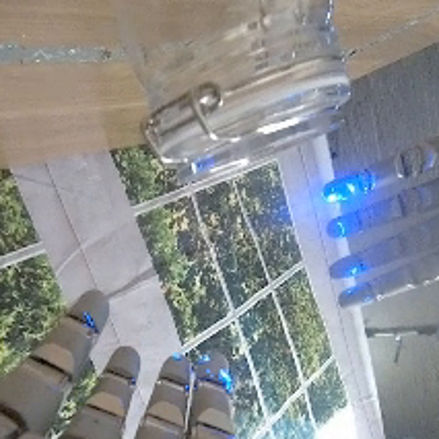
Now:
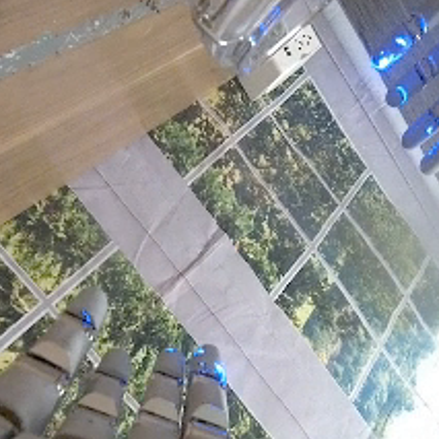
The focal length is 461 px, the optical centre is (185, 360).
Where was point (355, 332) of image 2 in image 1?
[250, 406]
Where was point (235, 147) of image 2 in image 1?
[191, 197]
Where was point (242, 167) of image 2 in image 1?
[191, 218]
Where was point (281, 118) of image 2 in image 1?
[241, 186]
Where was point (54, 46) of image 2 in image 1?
[19, 55]
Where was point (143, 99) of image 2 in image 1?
[113, 123]
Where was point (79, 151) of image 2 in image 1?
[34, 145]
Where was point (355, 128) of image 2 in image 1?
[303, 220]
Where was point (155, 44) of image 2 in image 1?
[133, 85]
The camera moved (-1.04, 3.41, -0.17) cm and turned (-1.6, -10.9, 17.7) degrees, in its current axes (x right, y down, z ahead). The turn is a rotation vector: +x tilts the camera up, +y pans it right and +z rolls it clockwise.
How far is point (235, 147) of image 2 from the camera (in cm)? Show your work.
Same point in image 1: (191, 197)
Lens distortion: small, but non-square pixels can throw off triangulation
Depth by eye ≈ 71.4 cm
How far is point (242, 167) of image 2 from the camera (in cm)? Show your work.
Same point in image 1: (191, 218)
Lens distortion: small, but non-square pixels can throw off triangulation
Depth by eye ≈ 71.1 cm
